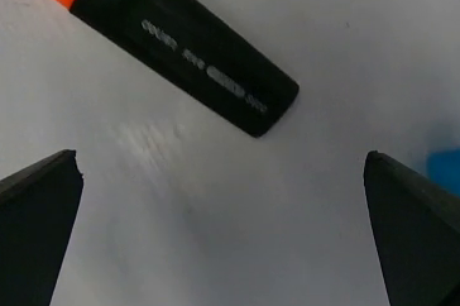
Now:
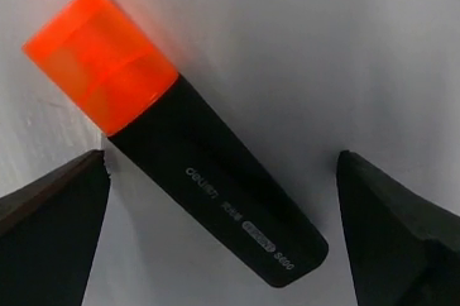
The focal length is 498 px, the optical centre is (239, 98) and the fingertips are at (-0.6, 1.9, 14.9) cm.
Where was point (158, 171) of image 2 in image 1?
[118, 32]
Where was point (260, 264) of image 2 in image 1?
[234, 112]
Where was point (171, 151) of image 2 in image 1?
[123, 8]
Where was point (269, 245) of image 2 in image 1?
[239, 89]
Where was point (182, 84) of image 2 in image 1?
out of view
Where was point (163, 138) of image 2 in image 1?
out of view
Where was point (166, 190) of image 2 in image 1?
[131, 53]
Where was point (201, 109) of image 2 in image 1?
out of view
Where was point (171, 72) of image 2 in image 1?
out of view
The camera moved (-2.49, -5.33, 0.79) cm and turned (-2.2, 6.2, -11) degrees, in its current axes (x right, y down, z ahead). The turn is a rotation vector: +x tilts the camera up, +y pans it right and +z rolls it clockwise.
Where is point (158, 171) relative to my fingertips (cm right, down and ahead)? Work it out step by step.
Match in image 1: (118, 32)
Lens distortion: small
With the camera's turn undone = (118, 32) rotated by (2.2, -6.2, 11) degrees = (76, -18)
Parallax in y = -18 − 171 = -189 px
Pixels from centre = -18 − 98 = -116 px
Depth = (focal length × move down − pixels from centre × move ahead) / parallax = (498 × (-5.33) − (-116) × 0.79) / (-189) = (-2654.34 − (-91.64)) / (-189) = -2562.7 / (-189) = 13.6 cm
Right of the camera = (x − centre x) × depth / focal length = (158 − 239) × 13.6 / 498 = -2.2 cm
Down from the camera = (y − centre y) × depth / focal length = (171 − 98) × 13.6 / 498 = 2.0 cm
From the fingertips = (right, down, depth) − fingertips = (-2.2, 2.0, 13.6) − (-0.6, 1.9, 14.9) = (-1.6, 0.1, -1.3) cm
Would closing now pinch that exact spot? maybe
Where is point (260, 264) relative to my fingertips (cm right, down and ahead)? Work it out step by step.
Match in image 1: (234, 112)
Lens distortion: small
With the camera's turn undone = (234, 112) rotated by (2.2, -6.2, 11) degrees = (179, 87)
Parallax in y = 87 − 264 = -177 px
Pixels from centre = 87 − 98 = -11 px
Depth = (focal length × move down − pixels from centre × move ahead) / parallax = (498 × (-5.33) − (-11) × 0.79) / (-177) = (-2654.34 − (-8.69)) / (-177) = -2645.65 / (-177) = 14.9 cm
Right of the camera = (x − centre x) × depth / focal length = (260 − 239) × 14.9 / 498 = 0.6 cm
Down from the camera = (y − centre y) × depth / focal length = (264 − 98) × 14.9 / 498 = 5.0 cm
From the fingertips = (right, down, depth) − fingertips = (0.6, 5.0, 14.9) − (-0.6, 1.9, 14.9) = (1.2, 3.1, 0.0) cm
Would closing now pinch that exact spot? no
